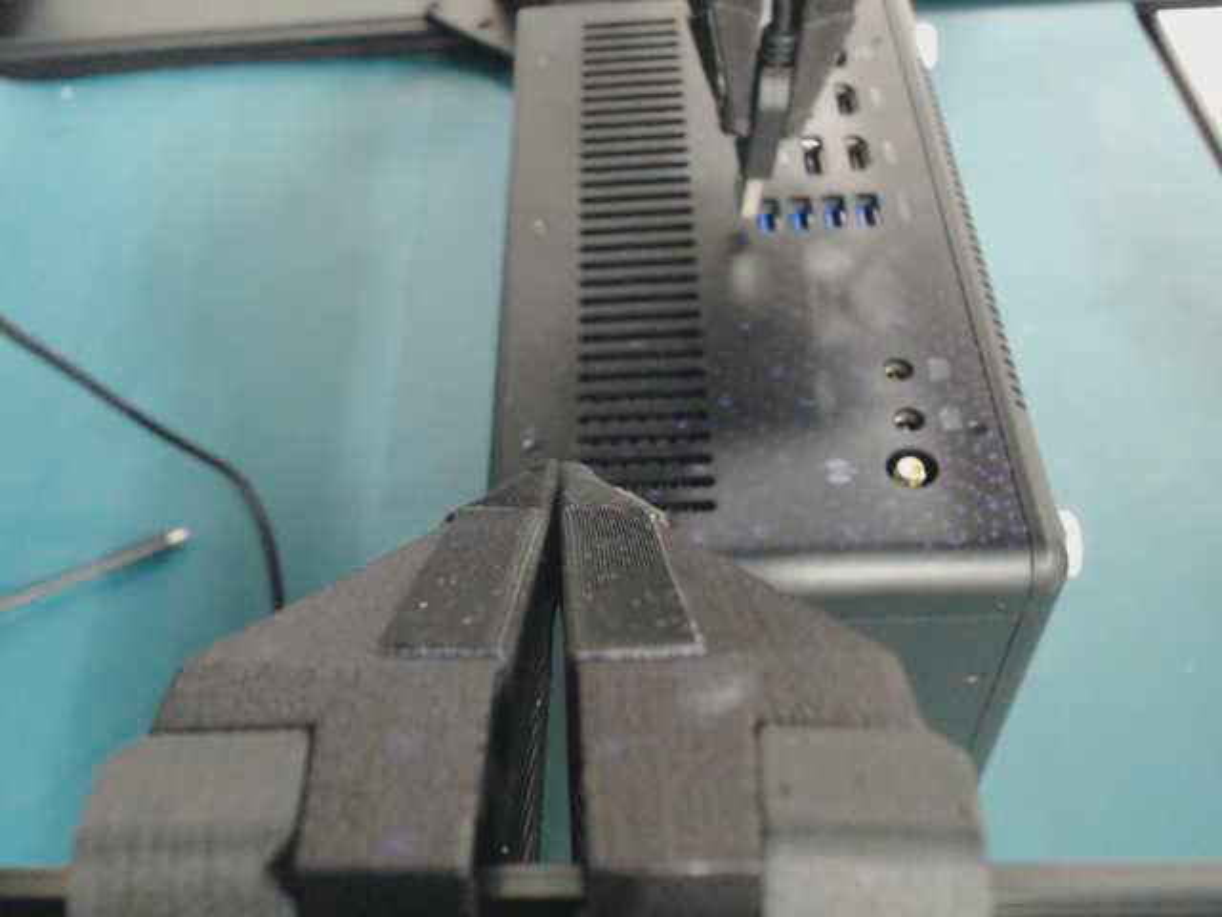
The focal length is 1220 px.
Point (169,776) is 33.2 centimeters above the table.
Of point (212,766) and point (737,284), point (737,284) is lower.
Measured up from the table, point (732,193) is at 19.2 centimeters.
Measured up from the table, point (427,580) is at 31.5 centimeters.
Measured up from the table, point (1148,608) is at 0.0 centimeters.
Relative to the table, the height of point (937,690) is 14.4 centimeters.
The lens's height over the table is 39.6 centimeters.
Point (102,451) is 0.0 centimeters above the table.
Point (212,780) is 33.2 centimeters above the table.
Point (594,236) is 19.1 centimeters above the table.
